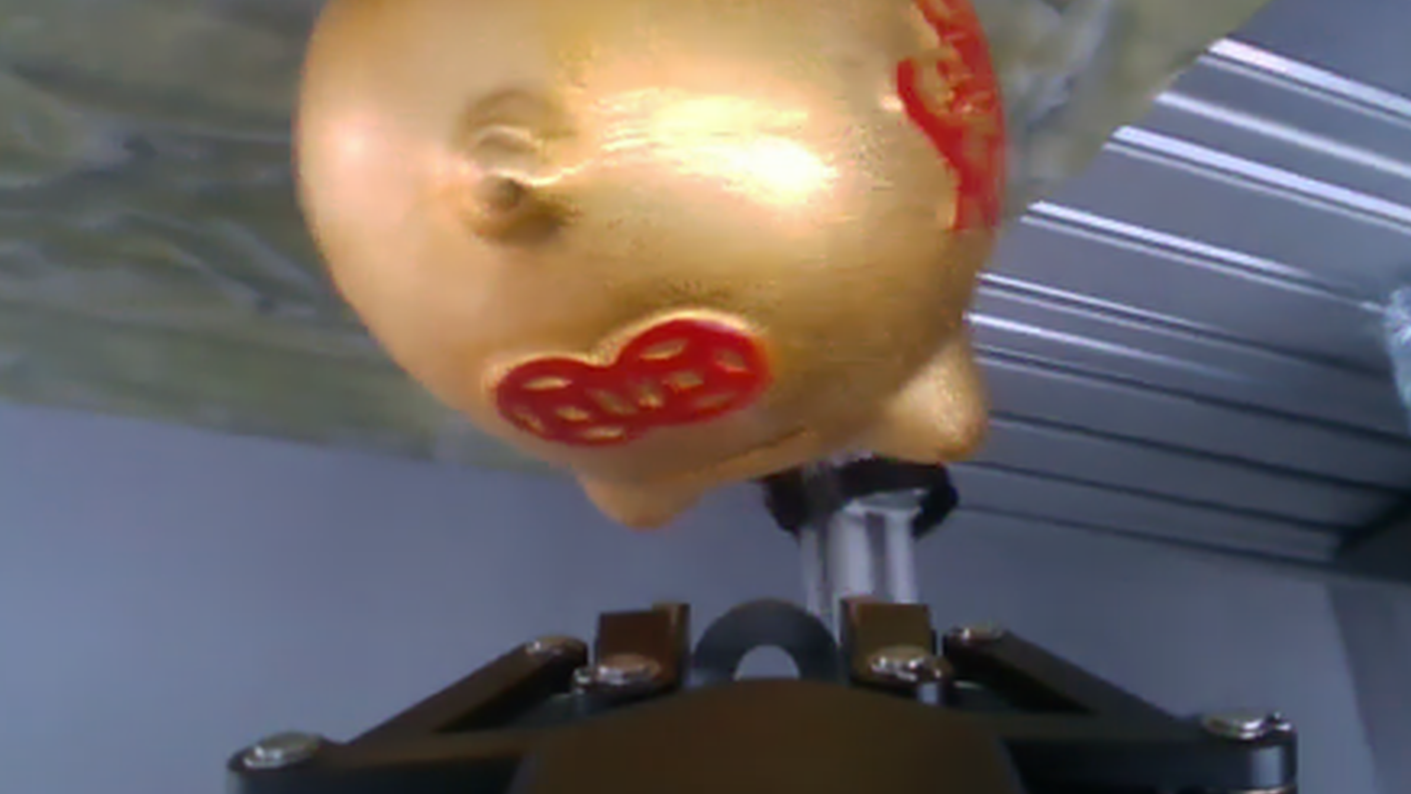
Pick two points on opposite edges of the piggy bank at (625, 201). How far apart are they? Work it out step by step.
Physical span ~ 12.5 cm
Opposite edges: (365, 318), (983, 40)
Span in pixels = sqrt((983 - 365)**2 + (318 - 40)**2) = 678 px
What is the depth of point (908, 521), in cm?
53.9
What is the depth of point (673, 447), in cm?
26.7
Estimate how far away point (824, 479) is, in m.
0.529
